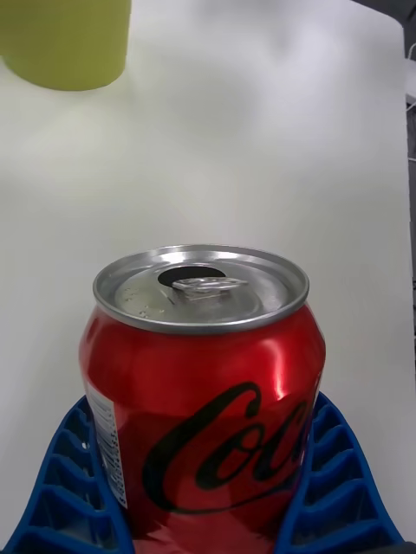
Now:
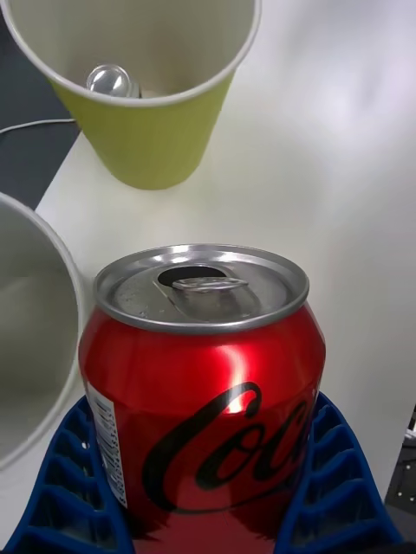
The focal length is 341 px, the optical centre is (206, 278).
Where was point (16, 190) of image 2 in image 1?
out of view
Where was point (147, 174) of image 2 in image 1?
[45, 37]
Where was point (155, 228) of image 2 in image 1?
[61, 124]
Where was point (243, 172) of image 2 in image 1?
[163, 88]
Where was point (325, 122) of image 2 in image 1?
[242, 62]
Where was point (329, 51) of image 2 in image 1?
[236, 20]
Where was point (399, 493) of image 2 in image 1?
out of view
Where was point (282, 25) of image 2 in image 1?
[191, 1]
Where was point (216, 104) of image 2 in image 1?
out of view
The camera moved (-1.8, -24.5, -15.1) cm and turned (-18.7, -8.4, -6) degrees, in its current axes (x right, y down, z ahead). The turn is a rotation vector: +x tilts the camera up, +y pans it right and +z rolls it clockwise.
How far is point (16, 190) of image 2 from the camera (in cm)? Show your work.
In image 1: out of view, so can't triangulate
Depth by eye ≈ 122.8 cm
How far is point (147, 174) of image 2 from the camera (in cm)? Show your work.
In image 1: (45, 37)
Lens distortion: small
Without the rotation = (45, 37) rotated by (18.7, 8.4, 6) degrees = (95, -184)
Parallax in y = -184 - 174 = -358 px
Pixels from centre = -184 - 278 = -462 px
Depth = (focal length * move down - pixels from centre * move ahead) / parallax = (341 * (-24.5) - (-462) * (-15.1)) / (-358) = (-8354.5 - 6976.2) / (-358) = -15330.7 / (-358) = 42.8 cm
